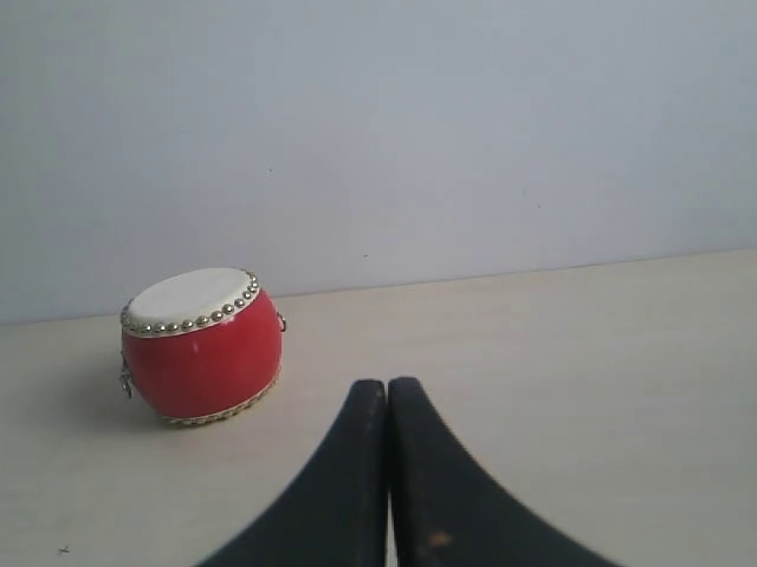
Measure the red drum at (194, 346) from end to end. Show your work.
True size ≈ 13.2 cm
Opposite edges: (122, 346), (280, 346)
Size in pixels = 280 − 122 = 158 px
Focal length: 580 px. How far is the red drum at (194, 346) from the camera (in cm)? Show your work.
Depth = focal length × true size / size in pixels = 580 × 13.2 / 158 = 48.5 cm
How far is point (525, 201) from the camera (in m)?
0.657
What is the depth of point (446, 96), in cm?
61.2
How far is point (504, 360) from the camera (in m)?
0.527
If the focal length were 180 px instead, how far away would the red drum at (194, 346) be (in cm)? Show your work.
Depth = focal length × true size / size in pixels = 180 × 13.2 / 158 = 15.0 cm
